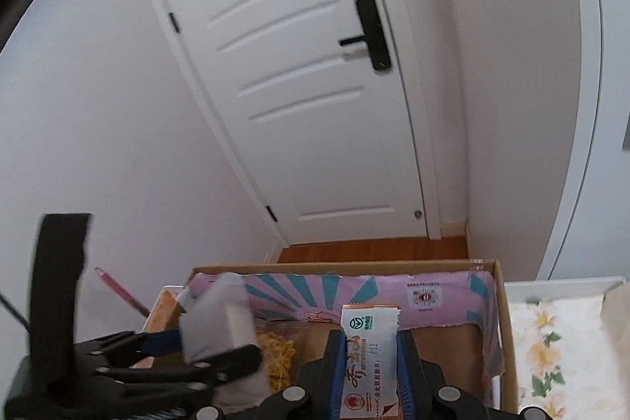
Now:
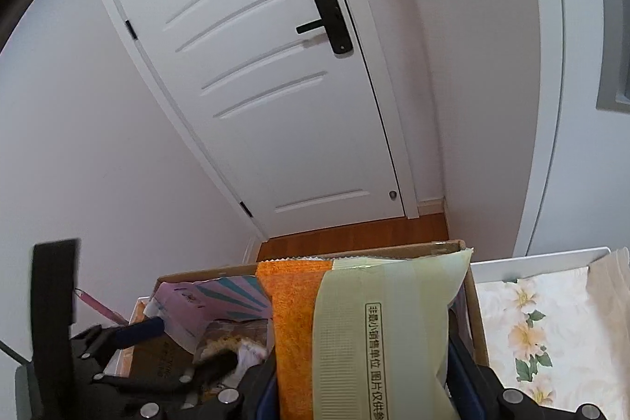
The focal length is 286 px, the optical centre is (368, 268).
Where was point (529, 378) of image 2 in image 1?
[543, 394]
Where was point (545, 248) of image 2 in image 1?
[566, 275]
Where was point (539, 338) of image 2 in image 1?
[555, 357]
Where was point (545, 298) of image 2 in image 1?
[563, 322]
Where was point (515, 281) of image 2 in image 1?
[536, 303]
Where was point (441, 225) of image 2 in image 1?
[462, 248]
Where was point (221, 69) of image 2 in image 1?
[260, 72]
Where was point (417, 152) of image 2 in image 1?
[445, 174]
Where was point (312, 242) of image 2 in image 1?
[333, 253]
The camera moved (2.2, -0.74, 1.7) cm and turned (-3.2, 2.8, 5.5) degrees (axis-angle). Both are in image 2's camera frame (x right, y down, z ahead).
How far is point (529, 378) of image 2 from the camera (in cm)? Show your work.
In image 1: (543, 394)
Lens distortion: too large to triangulate
Estimated depth ≈ 21.0 cm
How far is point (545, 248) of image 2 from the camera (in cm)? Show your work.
In image 1: (566, 275)
Lens distortion: too large to triangulate
Estimated depth ≈ 27.1 cm
